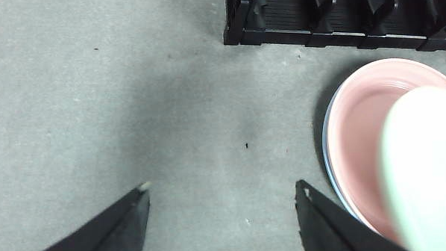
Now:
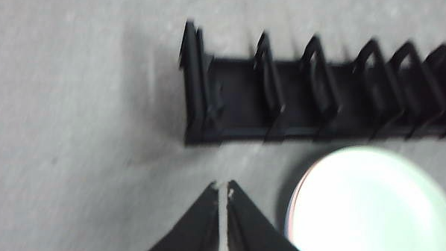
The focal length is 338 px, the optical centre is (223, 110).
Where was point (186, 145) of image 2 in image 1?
[225, 42]
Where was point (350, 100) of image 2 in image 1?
[403, 4]
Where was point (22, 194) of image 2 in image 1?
[68, 78]
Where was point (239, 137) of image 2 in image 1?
[281, 36]
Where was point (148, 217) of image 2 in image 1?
[188, 109]
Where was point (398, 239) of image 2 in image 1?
[435, 147]
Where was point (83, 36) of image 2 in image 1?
out of view
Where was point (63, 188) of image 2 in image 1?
[107, 75]
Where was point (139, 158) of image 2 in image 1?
[178, 52]
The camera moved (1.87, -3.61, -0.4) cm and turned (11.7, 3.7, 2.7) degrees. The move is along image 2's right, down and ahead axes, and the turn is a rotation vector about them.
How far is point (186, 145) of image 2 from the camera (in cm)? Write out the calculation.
In image 1: (225, 42)
Lens distortion: small
Corrected for the turn = (225, 42) rotated by (-11.7, -3.7, -2.7) degrees = (202, 112)
Parallax in y = 112 - 145 = -33 px
Pixels from centre = 112 - 110 = 2 px
Depth = (focal length × move down - pixels from centre × move ahead) / parallax = (338 × (-3.61) - 2 × (-0.4)) / (-33) = (-1220.18 - (-0.8)) / (-33) = -1219.38 / (-33) = 37.0 cm
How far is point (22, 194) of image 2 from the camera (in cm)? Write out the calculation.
In image 1: (68, 78)
Lens distortion: small
Corrected for the turn = (68, 78) rotated by (-11.7, -3.7, -2.7) degrees = (40, 156)
Parallax in y = 156 - 194 = -38 px
Pixels from centre = 156 - 110 = 46 px
Depth = (focal length × move down - pixels from centre × move ahead) / parallax = (338 × (-3.61) - 46 × (-0.4)) / (-38) = (-1220.18 - (-18.4)) / (-38) = -1201.78 / (-38) = 31.6 cm
